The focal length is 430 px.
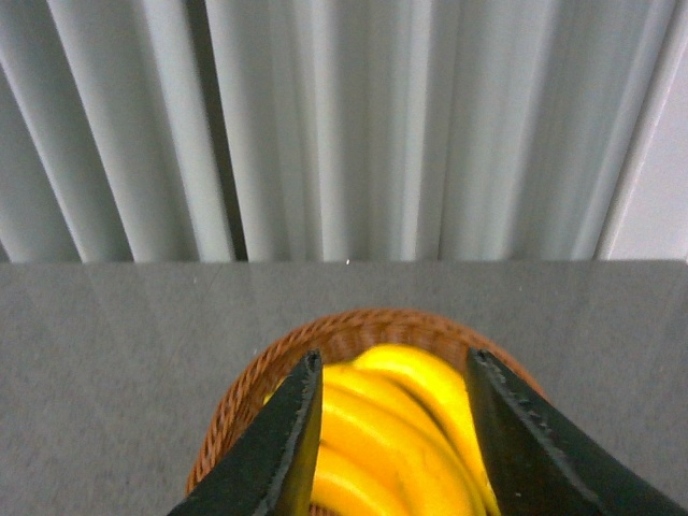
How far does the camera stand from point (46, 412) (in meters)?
0.403

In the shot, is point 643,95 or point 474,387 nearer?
point 474,387

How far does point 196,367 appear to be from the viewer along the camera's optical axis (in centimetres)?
44.9

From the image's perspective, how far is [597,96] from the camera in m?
0.516

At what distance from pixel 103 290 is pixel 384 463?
1.534ft

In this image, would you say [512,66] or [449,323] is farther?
[512,66]

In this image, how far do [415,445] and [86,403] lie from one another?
1.053 feet

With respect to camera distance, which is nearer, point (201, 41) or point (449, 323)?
point (449, 323)

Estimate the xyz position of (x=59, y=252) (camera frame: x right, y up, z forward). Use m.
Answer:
(-0.442, 0.017, 0.658)

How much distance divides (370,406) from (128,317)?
0.355 m

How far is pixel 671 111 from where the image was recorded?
0.501m

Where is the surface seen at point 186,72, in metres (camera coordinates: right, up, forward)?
(-0.185, 0.224, 0.499)

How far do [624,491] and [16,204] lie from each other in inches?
29.83

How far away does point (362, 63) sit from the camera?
51.2 cm

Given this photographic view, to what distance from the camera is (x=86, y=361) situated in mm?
459

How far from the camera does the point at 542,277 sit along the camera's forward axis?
1.937 feet

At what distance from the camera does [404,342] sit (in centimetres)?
41.1
